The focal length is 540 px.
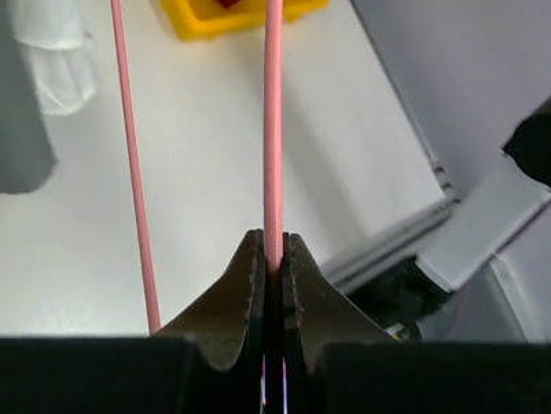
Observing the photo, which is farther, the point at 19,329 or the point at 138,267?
the point at 138,267

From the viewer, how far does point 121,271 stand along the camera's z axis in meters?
0.584

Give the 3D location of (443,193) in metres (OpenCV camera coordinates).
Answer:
(0.277, -0.023, 0.878)

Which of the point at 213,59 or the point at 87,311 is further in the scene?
the point at 213,59

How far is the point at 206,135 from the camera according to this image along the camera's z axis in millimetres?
680

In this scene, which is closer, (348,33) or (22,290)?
(22,290)

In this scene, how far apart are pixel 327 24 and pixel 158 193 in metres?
0.415

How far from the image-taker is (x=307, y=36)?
81.3cm

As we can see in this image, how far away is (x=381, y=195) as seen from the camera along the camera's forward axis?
80.2 cm

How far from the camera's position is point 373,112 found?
0.842m

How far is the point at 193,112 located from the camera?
26.73 inches

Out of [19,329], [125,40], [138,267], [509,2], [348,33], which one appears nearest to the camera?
[19,329]

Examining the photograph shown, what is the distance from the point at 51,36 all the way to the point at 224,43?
39.1 centimetres

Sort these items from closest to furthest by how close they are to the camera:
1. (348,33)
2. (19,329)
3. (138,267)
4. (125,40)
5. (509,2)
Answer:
(19,329), (138,267), (125,40), (509,2), (348,33)

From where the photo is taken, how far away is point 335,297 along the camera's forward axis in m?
0.099

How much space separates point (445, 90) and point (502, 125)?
114 mm

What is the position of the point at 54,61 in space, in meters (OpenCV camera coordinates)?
(-0.163, -0.107, 0.390)

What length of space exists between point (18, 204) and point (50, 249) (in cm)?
5.6

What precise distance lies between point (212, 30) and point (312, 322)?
624 millimetres

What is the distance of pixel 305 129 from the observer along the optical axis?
76.3 cm

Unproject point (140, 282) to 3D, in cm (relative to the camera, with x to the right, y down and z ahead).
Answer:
(-14.7, 8.2, 59.1)

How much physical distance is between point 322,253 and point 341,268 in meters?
0.036

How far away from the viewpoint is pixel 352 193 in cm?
77.5
